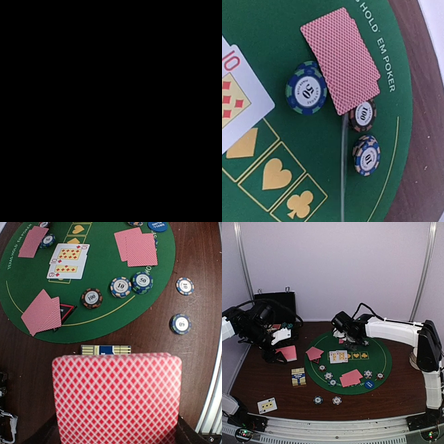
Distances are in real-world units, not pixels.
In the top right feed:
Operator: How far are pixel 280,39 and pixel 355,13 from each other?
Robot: 98 millimetres.
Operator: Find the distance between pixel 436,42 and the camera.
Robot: 378 millimetres.
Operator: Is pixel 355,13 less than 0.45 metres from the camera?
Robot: Yes.
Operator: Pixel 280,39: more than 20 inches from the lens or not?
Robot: No.
